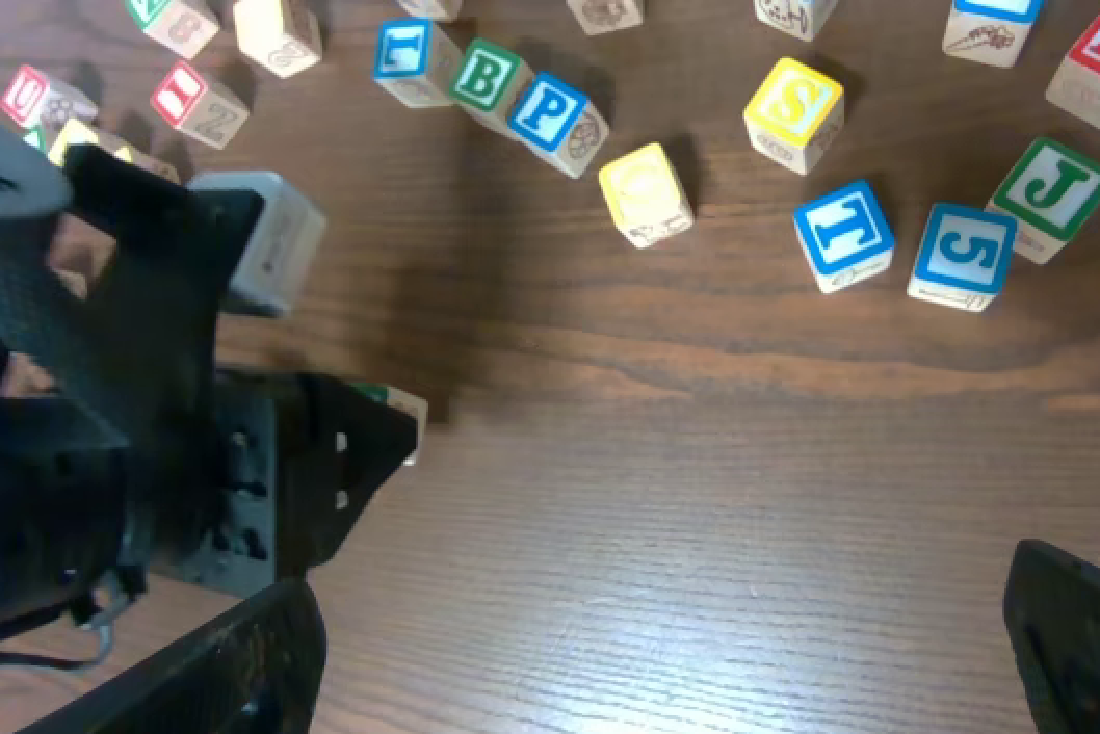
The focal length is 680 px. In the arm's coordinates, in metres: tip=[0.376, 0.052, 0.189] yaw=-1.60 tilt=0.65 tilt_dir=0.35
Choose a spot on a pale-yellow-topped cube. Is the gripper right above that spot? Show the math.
Pale-yellow-topped cube: at (641, 184)
Spot straight below the gripper: (774, 532)
Error right in the picture ≈ -0.047 m
Error up in the picture ≈ 0.144 m
Picture right, in the arm's axes = (cos(yaw), sin(yaw)) = (cos(-1.60), sin(-1.60)) = (-0.029, -1.000)
Picture up, in the arm's axes = (-sin(yaw), cos(yaw)) = (1.000, -0.029)
Move = error right × picture right + error up × picture up = -0.047 × (-0.029, -1.000) + 0.144 × (1.000, -0.029) = (0.145, 0.043) m
Goal = tip + move = (0.376, 0.052) + (0.145, 0.043) = (0.521, 0.095) m
Length of the move = √(0.145² + 0.043²) = 0.151 m
Lined up (within 0.02 m)? 0.151 ≥ 0.02, so no
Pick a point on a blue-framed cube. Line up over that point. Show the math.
Blue-framed cube: at (845, 231)
Spot straight below the gripper: (774, 532)
Error right in the picture ≈ 0.034 m
Error up in the picture ≈ 0.115 m
Picture right, in the arm's axes = (cos(yaw), sin(yaw)) = (cos(-1.60), sin(-1.60)) = (-0.029, -1.000)
Picture up, in the arm's axes = (-sin(yaw), cos(yaw)) = (1.000, -0.029)
Move = error right × picture right + error up × picture up = 0.034 × (-0.029, -1.000) + 0.115 × (1.000, -0.029) = (0.114, -0.037) m
Goal = tip + move = (0.376, 0.052) + (0.114, -0.037) = (0.490, 0.015) m
Length of the move = √(0.114² + (-0.037)²) = 0.120 m
Already lined up (within 0.02 m)? 0.120 ≥ 0.02, so no
